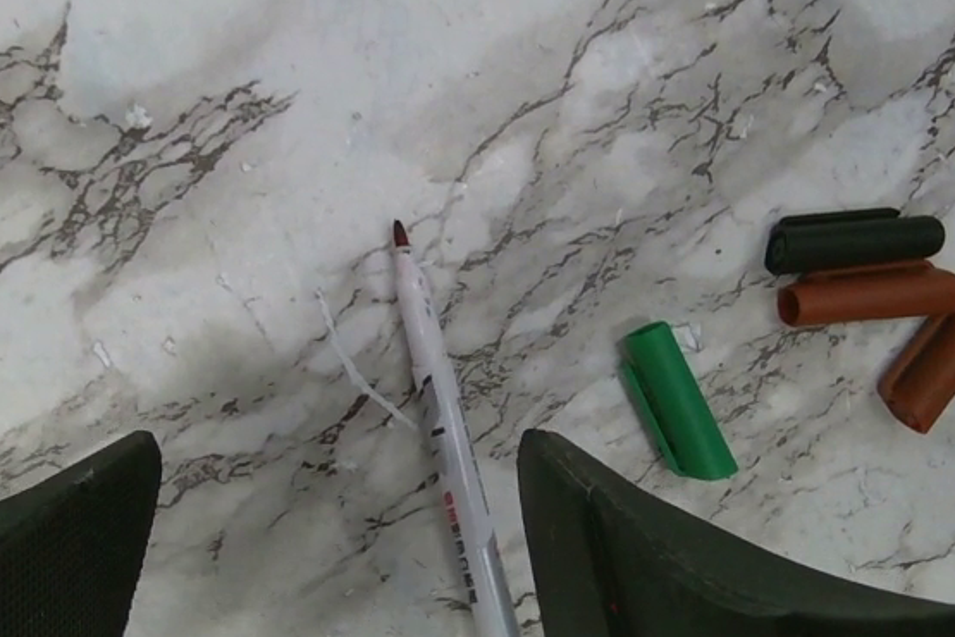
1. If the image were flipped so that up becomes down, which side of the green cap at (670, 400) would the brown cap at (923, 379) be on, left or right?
right
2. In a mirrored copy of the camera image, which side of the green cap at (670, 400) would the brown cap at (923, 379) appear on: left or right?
left
